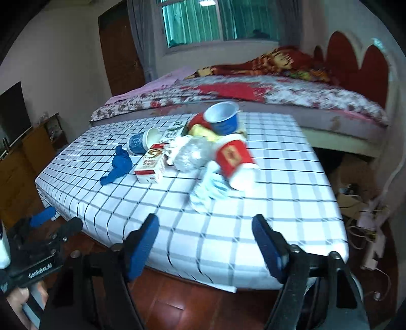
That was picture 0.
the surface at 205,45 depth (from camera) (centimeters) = 152
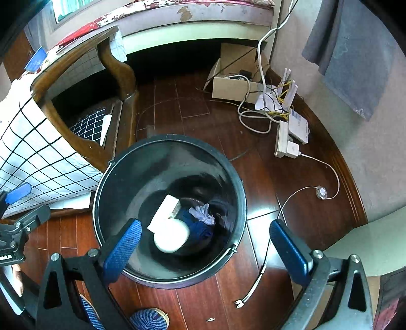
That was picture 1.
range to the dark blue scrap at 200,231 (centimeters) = 40
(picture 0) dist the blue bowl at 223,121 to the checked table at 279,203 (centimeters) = 21
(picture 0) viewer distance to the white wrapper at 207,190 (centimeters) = 24
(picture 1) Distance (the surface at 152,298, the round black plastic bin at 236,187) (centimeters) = 41
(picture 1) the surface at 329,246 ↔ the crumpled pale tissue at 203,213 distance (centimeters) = 46
